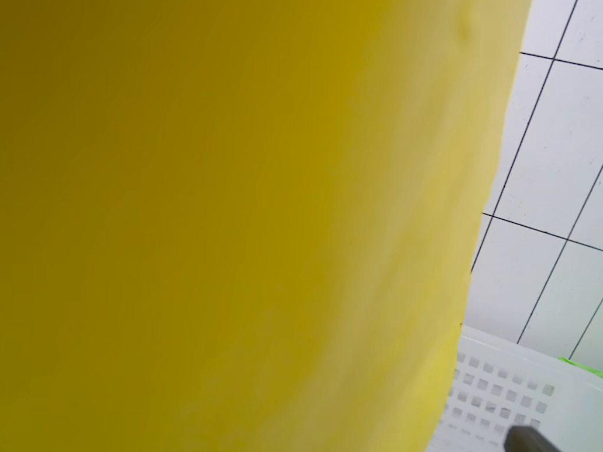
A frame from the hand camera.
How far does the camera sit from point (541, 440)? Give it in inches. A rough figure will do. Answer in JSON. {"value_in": 3}
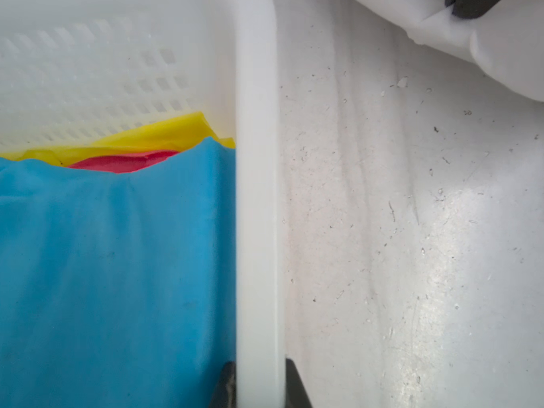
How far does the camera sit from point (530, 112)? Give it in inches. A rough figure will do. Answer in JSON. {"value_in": 8}
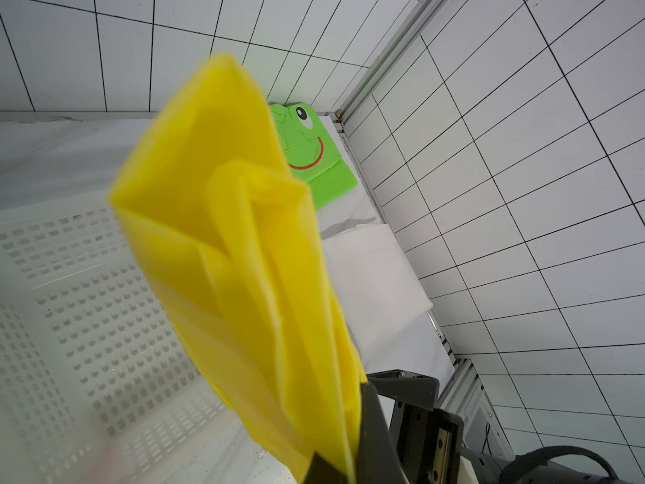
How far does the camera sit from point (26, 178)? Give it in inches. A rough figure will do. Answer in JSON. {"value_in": 15}
